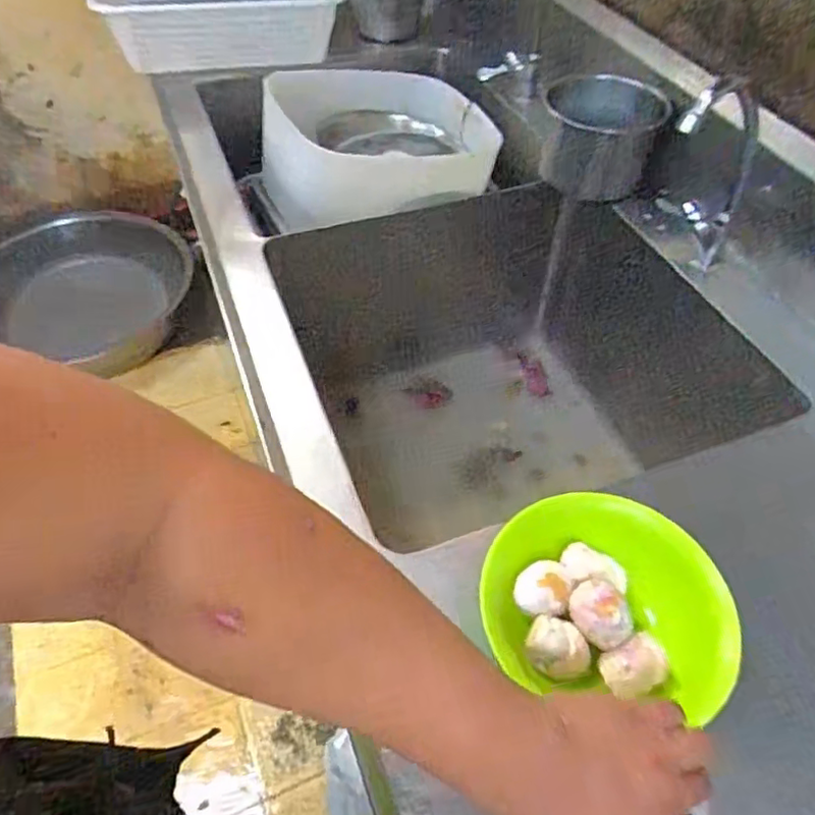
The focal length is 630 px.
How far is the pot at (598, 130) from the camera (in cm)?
96.0
